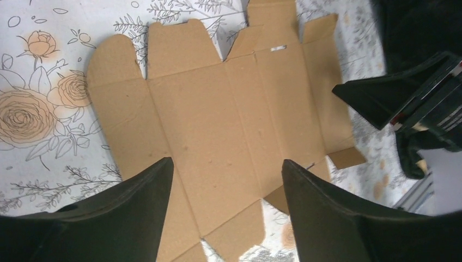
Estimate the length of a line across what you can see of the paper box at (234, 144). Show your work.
Real size ~ 25.5 cm
Opposite edges: (208, 36), (258, 243)
Size in the image = sqrt((258 - 208)**2 + (243 - 36)**2) = 213 px
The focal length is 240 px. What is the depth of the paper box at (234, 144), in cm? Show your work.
Distance from the camera = focal length * real size / size in the image = 240 * 25.5 / 213 = 28.7 cm
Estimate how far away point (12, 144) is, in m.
0.165
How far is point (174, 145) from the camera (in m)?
0.233
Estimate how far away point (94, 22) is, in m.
0.193
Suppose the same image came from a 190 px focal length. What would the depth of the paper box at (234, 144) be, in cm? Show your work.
Distance from the camera = focal length * real size / size in the image = 190 * 25.5 / 213 = 22.7 cm
